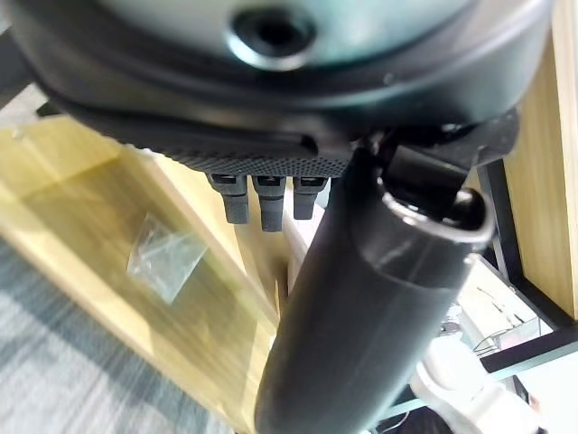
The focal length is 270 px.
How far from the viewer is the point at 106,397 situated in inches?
14.23

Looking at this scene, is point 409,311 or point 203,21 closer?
point 203,21

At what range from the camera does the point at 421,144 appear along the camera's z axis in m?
0.06

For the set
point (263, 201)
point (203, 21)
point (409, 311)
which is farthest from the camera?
point (263, 201)

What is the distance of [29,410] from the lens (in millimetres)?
283

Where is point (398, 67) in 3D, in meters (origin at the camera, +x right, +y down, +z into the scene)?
(0.018, -0.030, 0.052)

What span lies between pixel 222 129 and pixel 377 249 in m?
0.04

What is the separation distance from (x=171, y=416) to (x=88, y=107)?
530mm

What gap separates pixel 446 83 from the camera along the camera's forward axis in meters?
0.05

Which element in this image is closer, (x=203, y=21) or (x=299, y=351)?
(x=203, y=21)

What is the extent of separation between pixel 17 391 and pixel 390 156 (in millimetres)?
431

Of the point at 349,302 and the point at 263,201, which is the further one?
the point at 263,201

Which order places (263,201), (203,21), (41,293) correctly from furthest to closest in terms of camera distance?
(41,293) → (263,201) → (203,21)

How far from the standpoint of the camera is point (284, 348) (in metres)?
0.09

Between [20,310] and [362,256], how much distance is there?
0.43 m

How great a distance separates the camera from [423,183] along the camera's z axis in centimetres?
6.2

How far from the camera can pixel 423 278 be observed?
6.2cm

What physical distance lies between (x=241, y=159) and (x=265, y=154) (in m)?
0.01

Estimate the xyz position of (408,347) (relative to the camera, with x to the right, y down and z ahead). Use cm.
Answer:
(2.8, 3.2, 7.4)

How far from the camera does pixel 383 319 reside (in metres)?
0.07

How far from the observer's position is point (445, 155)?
0.198 feet

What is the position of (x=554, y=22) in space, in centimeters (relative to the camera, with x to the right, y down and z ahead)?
(21.5, -17.5, 22.8)

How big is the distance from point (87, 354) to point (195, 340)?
0.443ft
